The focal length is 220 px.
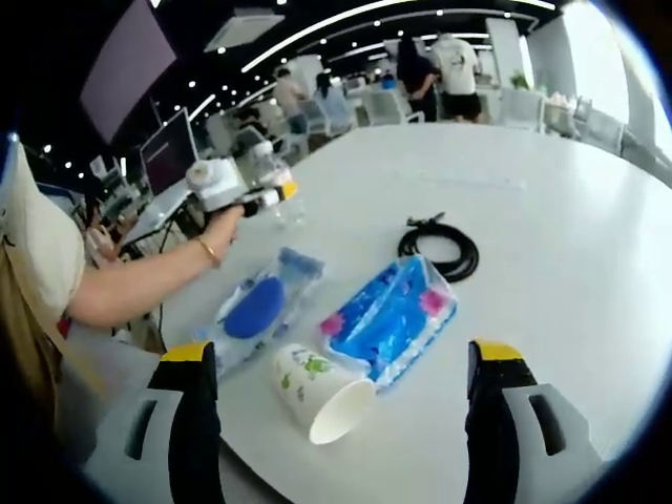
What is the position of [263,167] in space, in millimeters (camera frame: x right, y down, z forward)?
(-142, -147, 371)

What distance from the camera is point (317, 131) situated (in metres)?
2.65

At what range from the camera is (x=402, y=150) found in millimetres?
610

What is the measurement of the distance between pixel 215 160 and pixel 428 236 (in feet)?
1.05

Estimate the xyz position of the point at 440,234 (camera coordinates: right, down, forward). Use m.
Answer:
(0.145, -0.019, 0.301)

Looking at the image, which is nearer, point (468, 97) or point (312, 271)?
point (312, 271)

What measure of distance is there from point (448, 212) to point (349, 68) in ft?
11.07

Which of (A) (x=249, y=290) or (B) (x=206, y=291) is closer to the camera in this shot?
(A) (x=249, y=290)

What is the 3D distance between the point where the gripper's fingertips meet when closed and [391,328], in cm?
8.6

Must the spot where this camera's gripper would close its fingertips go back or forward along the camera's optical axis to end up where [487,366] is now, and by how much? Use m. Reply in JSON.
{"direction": "back", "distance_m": 0.059}

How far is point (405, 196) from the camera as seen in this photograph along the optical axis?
40.7 cm

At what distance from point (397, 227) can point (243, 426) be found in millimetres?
348

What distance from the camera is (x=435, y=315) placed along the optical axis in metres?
0.21

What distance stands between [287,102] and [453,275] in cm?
344.2

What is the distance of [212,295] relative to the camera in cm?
34.4

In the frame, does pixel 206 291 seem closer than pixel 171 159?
Yes

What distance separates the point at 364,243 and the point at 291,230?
16.3 centimetres

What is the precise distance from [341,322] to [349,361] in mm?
61

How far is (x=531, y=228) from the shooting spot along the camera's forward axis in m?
0.25

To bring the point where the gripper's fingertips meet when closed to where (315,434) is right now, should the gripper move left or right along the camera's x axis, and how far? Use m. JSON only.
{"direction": "left", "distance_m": 0.029}

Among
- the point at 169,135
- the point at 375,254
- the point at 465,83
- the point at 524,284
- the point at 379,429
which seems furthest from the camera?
the point at 465,83

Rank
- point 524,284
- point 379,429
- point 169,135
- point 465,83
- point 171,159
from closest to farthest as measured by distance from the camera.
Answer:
point 379,429, point 524,284, point 169,135, point 171,159, point 465,83

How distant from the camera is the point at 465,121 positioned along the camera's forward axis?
6.156 feet

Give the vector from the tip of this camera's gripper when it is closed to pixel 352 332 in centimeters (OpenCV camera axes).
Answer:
(-0.1, 2.1, 6.3)

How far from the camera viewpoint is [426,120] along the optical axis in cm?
199.4

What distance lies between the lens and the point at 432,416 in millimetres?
138

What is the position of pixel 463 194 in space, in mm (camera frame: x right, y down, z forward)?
(229, -99, 363)
